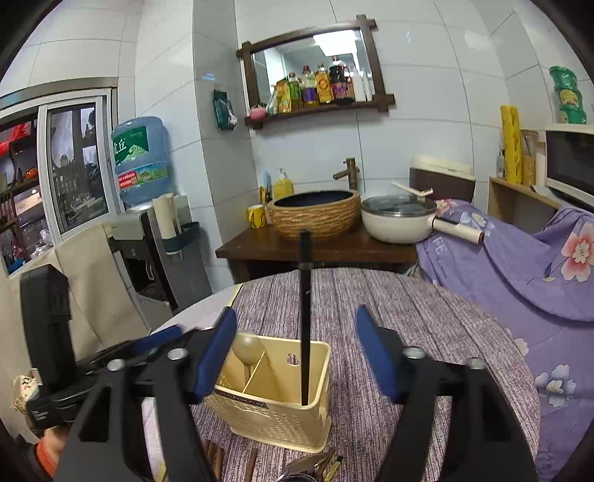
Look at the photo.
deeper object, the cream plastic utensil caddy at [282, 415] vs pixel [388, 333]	cream plastic utensil caddy at [282, 415]
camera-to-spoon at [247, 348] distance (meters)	0.214
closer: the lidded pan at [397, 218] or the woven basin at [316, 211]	lidded pan
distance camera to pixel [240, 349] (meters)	0.216
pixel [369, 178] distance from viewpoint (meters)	1.049
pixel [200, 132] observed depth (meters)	0.807
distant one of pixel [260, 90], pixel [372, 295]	pixel [260, 90]
